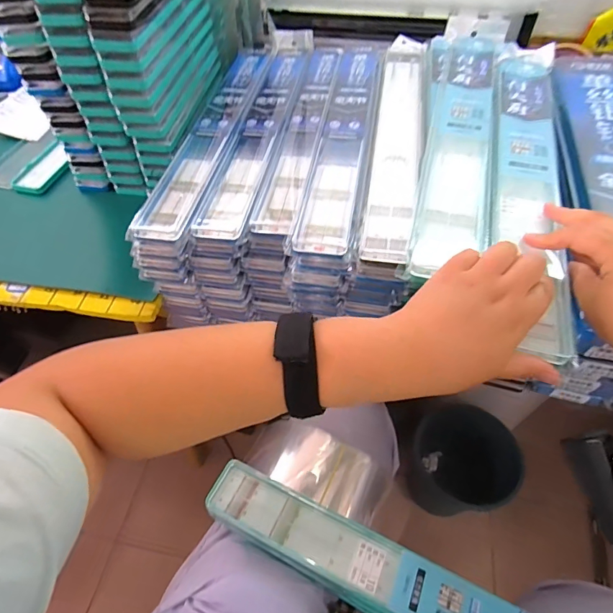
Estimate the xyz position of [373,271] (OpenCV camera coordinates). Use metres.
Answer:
(0.065, -0.034, 0.407)

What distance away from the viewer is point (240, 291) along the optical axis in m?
0.490

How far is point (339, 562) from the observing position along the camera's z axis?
0.396 m

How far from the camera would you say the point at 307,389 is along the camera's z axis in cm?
25.6

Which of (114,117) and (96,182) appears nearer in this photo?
(114,117)

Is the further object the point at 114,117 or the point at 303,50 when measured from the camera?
the point at 303,50

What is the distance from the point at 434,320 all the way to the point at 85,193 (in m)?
0.625

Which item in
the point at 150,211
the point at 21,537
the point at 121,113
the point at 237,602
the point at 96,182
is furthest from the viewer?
the point at 96,182

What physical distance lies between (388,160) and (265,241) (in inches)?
7.19

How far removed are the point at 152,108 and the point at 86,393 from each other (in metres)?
0.435

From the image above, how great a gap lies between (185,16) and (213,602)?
74.7 cm

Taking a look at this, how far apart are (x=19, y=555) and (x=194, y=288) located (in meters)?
0.347

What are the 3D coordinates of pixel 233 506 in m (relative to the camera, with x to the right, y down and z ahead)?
(-0.077, 0.210, 0.424)

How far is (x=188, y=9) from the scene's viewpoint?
614 millimetres

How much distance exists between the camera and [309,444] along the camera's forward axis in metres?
0.521

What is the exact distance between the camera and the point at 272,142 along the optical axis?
0.536m

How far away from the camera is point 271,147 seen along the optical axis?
0.530 m

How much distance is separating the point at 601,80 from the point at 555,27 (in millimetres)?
274

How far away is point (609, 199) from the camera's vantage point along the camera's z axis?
0.422m

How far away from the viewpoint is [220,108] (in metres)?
0.584

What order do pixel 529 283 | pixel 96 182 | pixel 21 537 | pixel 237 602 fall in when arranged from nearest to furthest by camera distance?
pixel 21 537
pixel 529 283
pixel 237 602
pixel 96 182

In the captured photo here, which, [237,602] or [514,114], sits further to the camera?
[514,114]

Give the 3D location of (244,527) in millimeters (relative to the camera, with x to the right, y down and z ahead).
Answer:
(-63, 225, 412)
